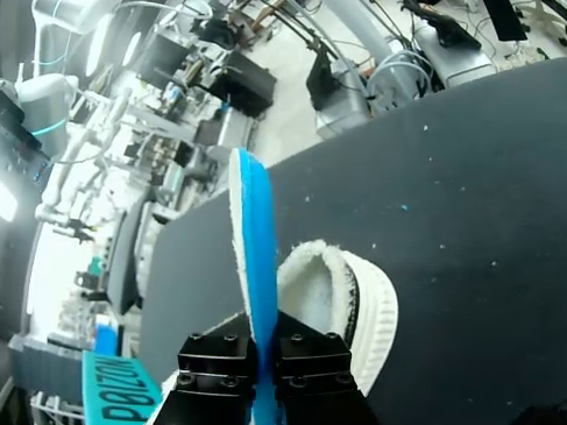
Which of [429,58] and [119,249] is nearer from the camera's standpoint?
[429,58]

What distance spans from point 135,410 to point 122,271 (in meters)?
1.072

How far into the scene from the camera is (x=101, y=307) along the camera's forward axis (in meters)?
3.470

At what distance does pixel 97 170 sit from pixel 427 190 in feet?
7.414

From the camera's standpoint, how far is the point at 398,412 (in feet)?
0.335

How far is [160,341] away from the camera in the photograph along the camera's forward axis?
1.303ft

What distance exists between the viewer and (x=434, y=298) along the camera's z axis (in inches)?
4.81

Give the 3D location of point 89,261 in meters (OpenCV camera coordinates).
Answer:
(-3.536, 0.854, 3.403)

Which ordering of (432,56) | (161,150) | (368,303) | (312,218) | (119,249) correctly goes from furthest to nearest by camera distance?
(161,150), (119,249), (432,56), (312,218), (368,303)

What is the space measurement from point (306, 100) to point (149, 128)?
4.487ft

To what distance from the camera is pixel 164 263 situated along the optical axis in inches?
20.13

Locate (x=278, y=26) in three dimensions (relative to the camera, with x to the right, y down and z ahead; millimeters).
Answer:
(-1, -2898, 3019)

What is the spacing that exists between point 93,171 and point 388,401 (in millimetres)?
2330

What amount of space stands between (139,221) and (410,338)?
4.251 ft

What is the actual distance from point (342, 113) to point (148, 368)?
102.6 centimetres

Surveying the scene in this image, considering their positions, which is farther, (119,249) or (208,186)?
(208,186)

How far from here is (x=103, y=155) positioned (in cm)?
149.9

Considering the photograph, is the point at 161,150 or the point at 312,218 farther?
the point at 161,150

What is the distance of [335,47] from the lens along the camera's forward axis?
24.66 inches

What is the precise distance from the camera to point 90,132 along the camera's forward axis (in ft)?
3.506

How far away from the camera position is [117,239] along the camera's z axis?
2.204 meters

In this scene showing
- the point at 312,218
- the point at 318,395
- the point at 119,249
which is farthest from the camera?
the point at 119,249

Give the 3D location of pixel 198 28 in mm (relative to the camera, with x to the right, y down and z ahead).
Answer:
(-1251, -2943, 2914)
